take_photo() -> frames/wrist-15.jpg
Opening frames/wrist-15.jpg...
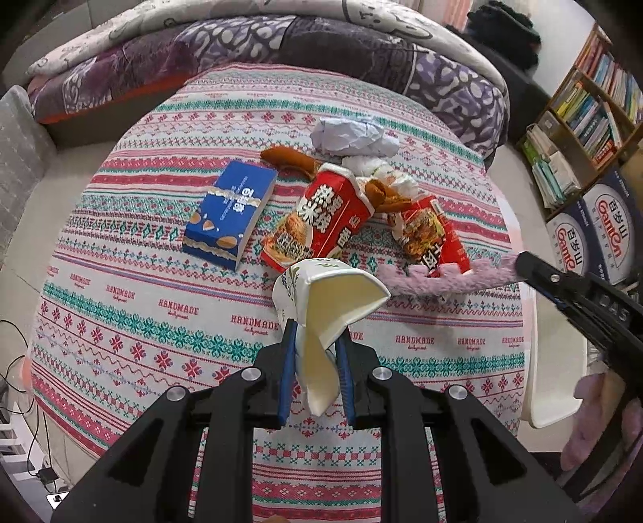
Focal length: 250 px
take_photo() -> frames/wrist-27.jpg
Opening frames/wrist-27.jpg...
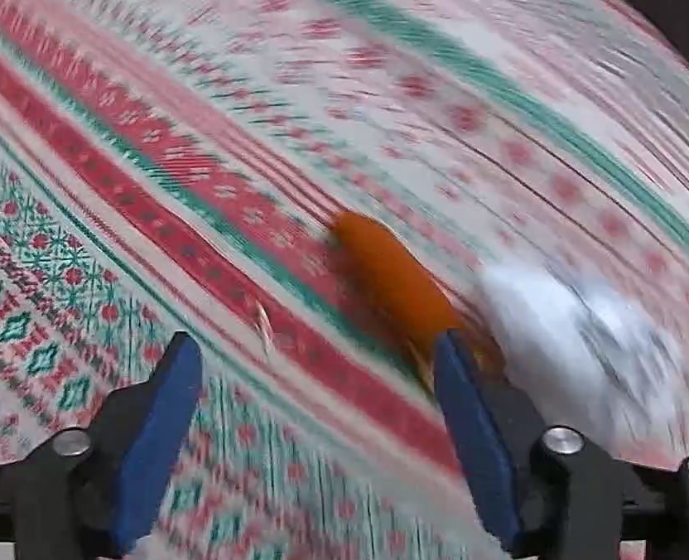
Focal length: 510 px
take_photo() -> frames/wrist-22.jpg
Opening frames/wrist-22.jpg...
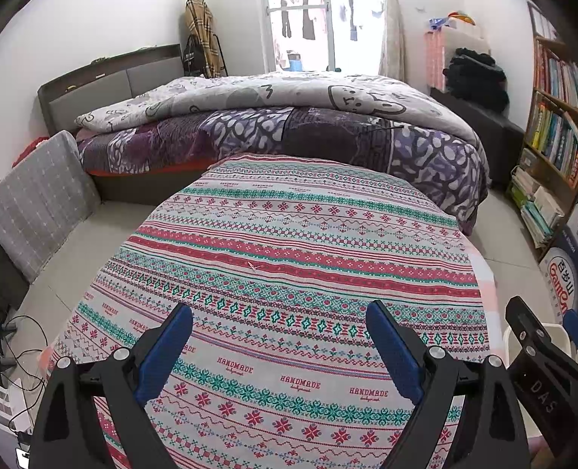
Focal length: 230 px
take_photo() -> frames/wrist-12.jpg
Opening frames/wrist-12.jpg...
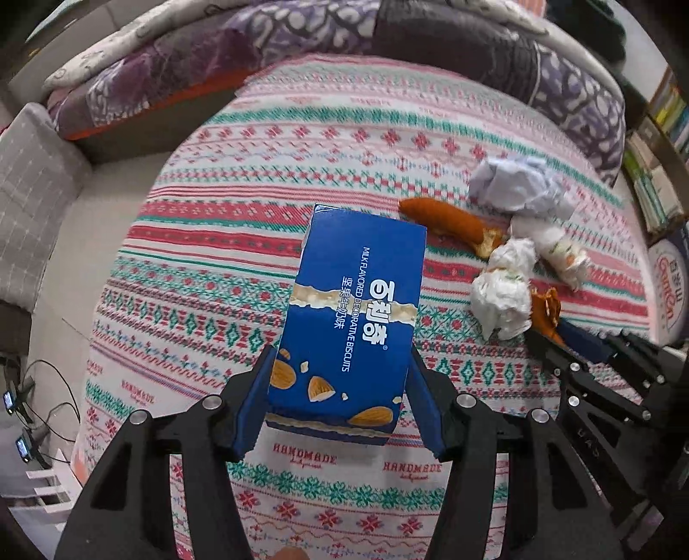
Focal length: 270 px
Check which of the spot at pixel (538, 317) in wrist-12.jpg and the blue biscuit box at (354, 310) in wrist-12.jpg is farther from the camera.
That's the spot at pixel (538, 317) in wrist-12.jpg.
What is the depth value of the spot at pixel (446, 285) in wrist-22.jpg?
Estimated at 26.2 centimeters.
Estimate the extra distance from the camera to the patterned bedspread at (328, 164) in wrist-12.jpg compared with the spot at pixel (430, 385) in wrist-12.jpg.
Something like 12.5 centimeters.
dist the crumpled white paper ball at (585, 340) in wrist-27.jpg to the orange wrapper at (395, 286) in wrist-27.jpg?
Best guess: 7.0 centimeters.
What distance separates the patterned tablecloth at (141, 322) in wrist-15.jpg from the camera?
That's 17.9 centimeters.
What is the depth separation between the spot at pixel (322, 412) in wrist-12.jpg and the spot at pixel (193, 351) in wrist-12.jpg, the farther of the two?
Looks like 6.8 centimeters.
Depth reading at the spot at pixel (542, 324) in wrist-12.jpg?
Roughly 14.9 centimeters from the viewpoint.
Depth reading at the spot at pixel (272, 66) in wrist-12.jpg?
Around 32.1 centimeters.
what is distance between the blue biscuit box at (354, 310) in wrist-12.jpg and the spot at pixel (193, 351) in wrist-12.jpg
12.9 centimeters
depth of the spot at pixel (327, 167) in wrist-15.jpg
The spot at pixel (327, 167) in wrist-15.jpg sits about 17.2 centimeters away.
